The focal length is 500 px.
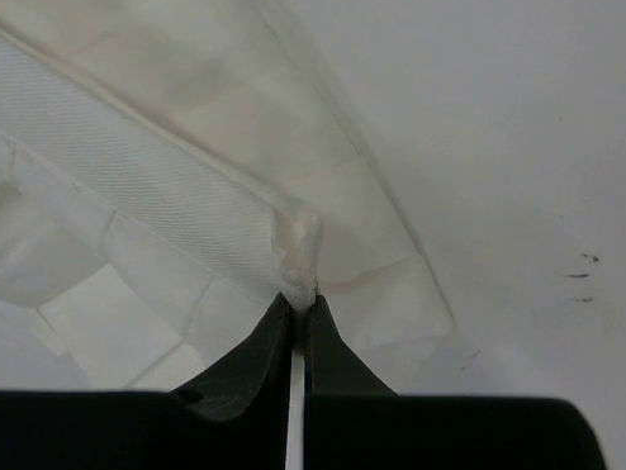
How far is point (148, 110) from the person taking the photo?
0.689 feet

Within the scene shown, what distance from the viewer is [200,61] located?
8.30 inches

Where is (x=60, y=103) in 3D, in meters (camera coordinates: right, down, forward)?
(-0.089, -0.046, 0.176)

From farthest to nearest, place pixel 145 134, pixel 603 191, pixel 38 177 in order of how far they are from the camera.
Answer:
pixel 603 191 > pixel 38 177 > pixel 145 134

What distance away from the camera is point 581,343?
25.9 centimetres

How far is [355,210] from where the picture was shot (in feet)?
0.746

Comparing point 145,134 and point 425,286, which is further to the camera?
point 425,286

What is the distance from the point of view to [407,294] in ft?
0.791

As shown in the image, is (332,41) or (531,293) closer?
(332,41)

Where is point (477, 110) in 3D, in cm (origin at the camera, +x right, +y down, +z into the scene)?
(7.6, -5.8, 23.0)

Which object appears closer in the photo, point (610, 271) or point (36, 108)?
point (36, 108)

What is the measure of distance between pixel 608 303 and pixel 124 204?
0.240 metres

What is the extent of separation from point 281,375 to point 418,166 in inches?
6.55

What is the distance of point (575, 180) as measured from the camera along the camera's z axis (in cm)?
24.0

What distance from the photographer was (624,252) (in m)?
0.250

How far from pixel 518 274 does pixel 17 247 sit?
235mm

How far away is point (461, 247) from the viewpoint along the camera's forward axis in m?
0.243

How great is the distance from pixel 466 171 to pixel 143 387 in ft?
0.612

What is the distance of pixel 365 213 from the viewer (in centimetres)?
22.9

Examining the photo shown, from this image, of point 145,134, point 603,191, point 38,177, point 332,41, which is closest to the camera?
point 145,134

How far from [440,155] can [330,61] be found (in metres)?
0.067

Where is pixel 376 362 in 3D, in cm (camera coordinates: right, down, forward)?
(3.2, 6.4, 24.9)

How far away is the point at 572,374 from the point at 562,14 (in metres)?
0.182
